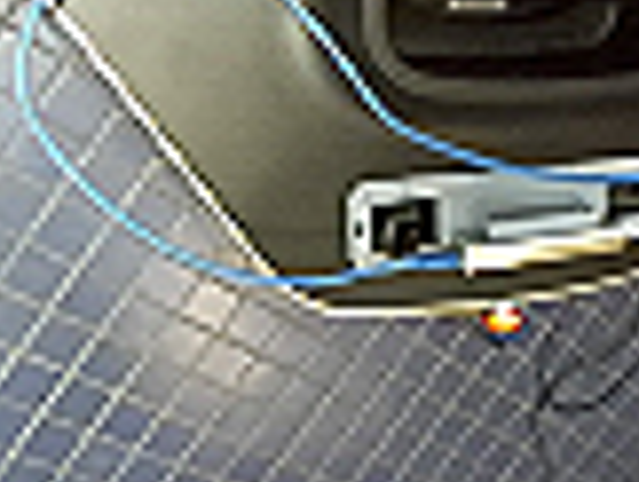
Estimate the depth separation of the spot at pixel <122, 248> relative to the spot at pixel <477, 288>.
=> It's 300 mm farther away.
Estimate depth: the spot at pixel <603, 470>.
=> Approximately 1018 mm.
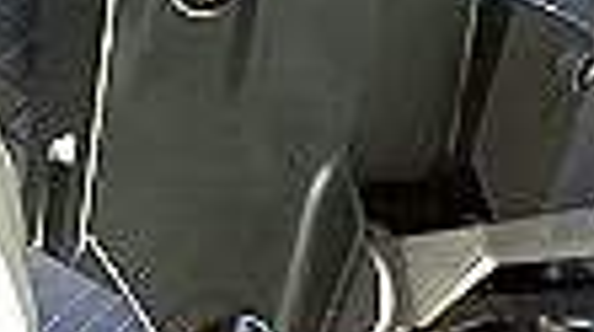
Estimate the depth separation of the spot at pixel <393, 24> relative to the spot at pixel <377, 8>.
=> It's 68 mm farther away.
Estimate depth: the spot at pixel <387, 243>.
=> Approximately 432 mm.
